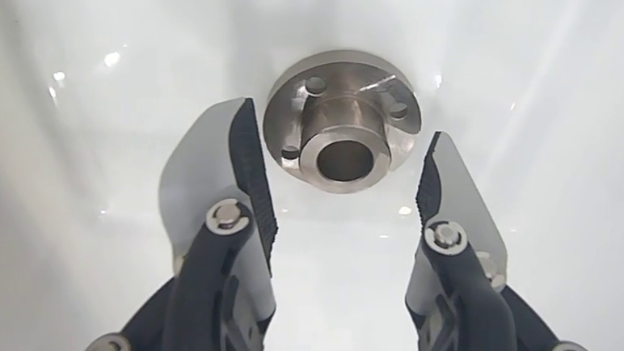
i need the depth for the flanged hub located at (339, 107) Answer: 12.6 centimeters
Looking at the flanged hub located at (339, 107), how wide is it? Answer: 5.3 centimeters
